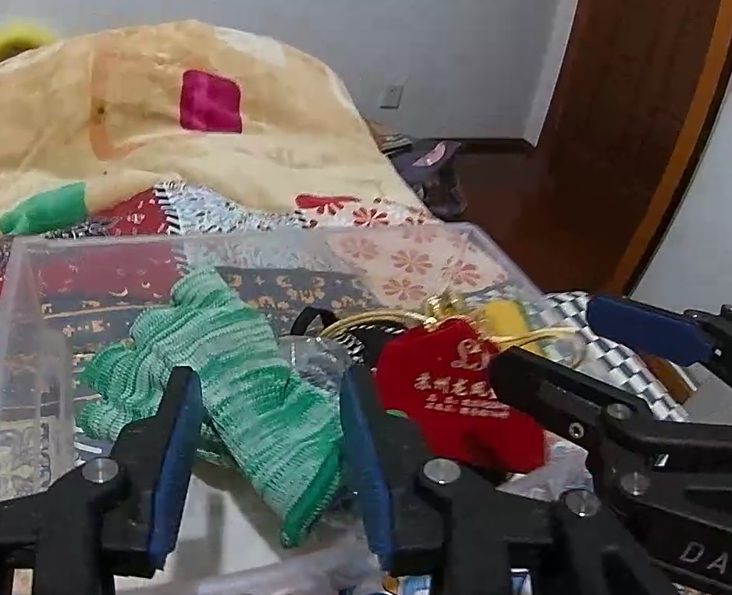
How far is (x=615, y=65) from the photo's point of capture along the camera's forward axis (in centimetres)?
169.6

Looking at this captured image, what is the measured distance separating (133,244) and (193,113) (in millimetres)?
417

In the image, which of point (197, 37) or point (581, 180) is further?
point (581, 180)

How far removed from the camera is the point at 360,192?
23.37 inches

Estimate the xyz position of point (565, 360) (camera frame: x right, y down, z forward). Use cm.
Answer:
(10.3, 3.3, 23.0)

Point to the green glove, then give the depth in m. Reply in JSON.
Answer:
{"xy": [225, 379], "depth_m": 0.150}

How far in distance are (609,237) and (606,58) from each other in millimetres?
777

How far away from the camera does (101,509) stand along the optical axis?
6.7cm

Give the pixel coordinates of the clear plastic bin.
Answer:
(23, 347)

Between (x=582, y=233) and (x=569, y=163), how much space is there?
392mm

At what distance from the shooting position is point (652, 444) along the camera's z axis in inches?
4.02

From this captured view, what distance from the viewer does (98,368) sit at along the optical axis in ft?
0.55

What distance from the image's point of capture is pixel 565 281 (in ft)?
5.08

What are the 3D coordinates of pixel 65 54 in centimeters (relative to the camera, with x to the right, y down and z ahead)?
(-38.2, -31.9, 47.7)

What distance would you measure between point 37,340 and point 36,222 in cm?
24.9

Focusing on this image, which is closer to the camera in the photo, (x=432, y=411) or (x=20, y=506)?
(x=20, y=506)

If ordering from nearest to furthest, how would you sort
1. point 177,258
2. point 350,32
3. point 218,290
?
point 218,290, point 177,258, point 350,32

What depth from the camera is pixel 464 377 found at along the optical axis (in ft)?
0.64

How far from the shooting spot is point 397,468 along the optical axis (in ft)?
0.29
